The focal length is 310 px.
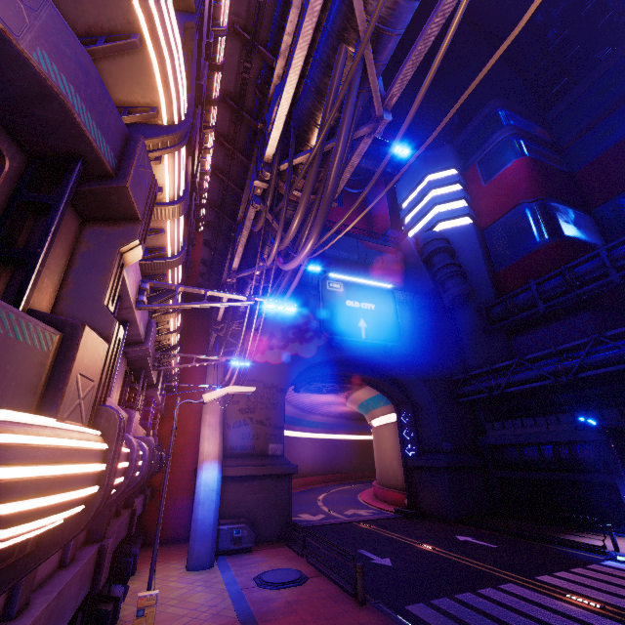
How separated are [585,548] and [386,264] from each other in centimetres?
2533

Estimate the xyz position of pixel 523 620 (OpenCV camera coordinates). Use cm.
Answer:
(637, 929, 942)

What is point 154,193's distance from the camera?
13.0ft

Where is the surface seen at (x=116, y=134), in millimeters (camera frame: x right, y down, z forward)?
(-1996, -1817, 3186)

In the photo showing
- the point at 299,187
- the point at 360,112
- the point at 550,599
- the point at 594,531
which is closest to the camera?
the point at 360,112

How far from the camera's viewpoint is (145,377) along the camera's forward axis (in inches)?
414

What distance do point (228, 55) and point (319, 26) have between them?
13.2 ft

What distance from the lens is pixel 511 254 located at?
30.7 metres

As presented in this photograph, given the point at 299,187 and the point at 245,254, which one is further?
the point at 245,254

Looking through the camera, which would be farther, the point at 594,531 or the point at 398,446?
the point at 398,446

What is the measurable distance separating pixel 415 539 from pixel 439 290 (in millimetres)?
19813

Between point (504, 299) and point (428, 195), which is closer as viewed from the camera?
point (504, 299)

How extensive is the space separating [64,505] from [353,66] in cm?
588

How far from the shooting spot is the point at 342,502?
34031 mm

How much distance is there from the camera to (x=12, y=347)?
201 centimetres

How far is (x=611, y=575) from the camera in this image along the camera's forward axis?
41.4ft

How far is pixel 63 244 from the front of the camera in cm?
309

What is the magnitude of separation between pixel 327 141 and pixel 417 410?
26.6 m

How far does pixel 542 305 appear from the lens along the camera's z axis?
24906 millimetres

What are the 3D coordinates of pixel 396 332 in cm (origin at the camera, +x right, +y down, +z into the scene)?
(740, 175, 2739)

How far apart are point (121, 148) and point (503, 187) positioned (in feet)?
124

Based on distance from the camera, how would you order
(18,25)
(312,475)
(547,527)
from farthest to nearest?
(312,475)
(547,527)
(18,25)

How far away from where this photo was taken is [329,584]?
39.0ft
